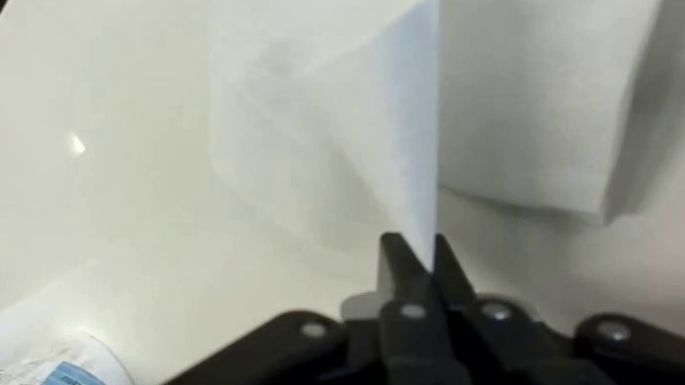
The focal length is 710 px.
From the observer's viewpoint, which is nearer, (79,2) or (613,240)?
(613,240)

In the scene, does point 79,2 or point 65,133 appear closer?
point 79,2

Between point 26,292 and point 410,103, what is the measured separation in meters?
0.28

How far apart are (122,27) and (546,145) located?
14.2 cm

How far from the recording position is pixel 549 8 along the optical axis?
0.484 ft

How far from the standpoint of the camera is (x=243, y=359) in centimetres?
11.1

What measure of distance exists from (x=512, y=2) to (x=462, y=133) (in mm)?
33

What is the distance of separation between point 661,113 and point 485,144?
0.124 ft

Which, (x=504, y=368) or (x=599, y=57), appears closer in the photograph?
(x=504, y=368)

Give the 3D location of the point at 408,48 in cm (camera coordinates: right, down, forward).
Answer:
(1.3, -3.0, 14.8)

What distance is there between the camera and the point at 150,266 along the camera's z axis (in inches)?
10.97

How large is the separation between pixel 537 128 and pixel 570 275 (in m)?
0.04

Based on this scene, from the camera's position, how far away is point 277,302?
242 mm

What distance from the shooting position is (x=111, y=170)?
0.27 m

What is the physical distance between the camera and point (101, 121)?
0.843 ft

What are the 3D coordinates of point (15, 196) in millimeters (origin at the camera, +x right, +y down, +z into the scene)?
(-154, 2, 323)

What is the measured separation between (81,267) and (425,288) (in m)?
0.22

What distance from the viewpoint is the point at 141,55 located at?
8.99 inches

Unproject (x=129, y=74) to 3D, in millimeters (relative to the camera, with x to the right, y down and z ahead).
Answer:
(-72, -40, 237)

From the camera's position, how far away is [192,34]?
0.691 feet

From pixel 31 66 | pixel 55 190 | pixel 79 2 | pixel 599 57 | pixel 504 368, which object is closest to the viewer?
pixel 504 368

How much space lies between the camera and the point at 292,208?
21.6cm

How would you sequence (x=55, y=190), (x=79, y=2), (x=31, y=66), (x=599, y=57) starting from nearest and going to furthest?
1. (x=599, y=57)
2. (x=79, y=2)
3. (x=31, y=66)
4. (x=55, y=190)
